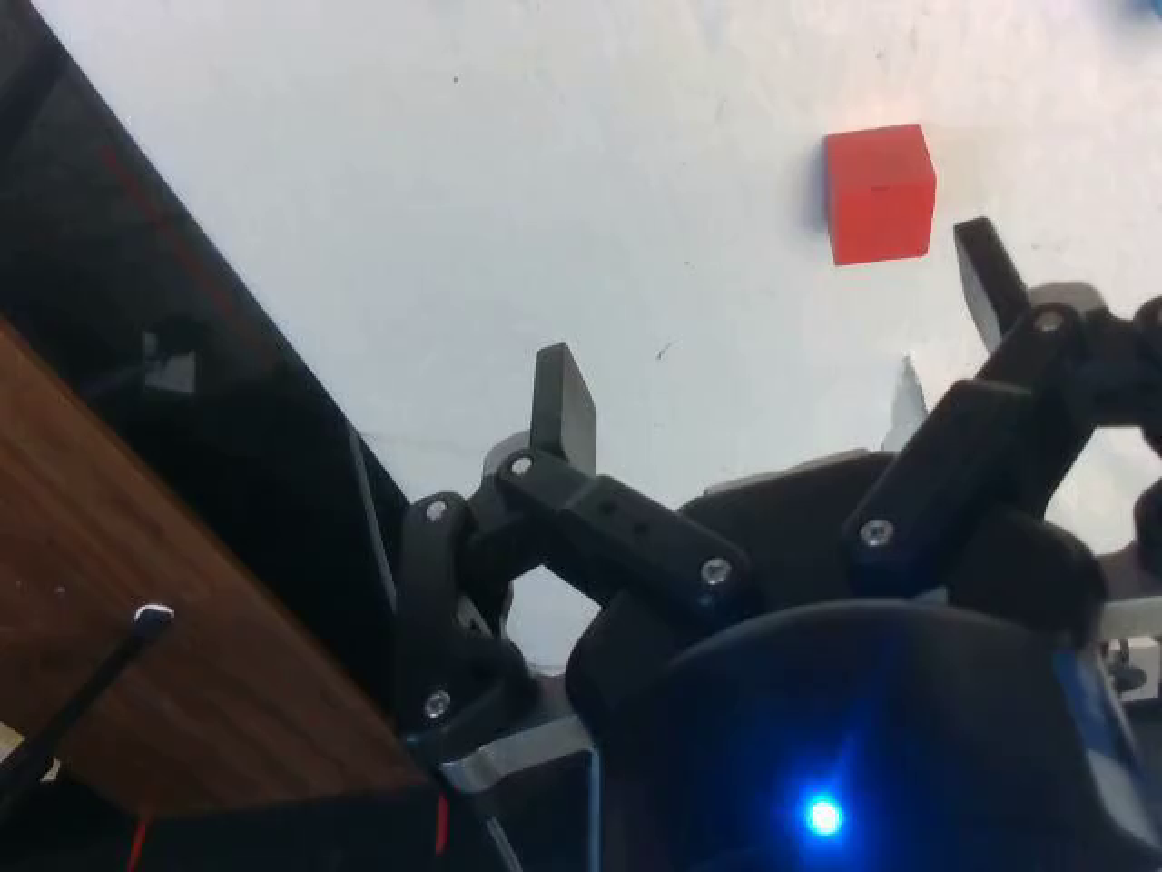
From this vantage point, how far off is the red block at (881, 177)?
21.9 inches
Judging by the image, how wide do you think the red block at (881, 177) is?
2.0 inches
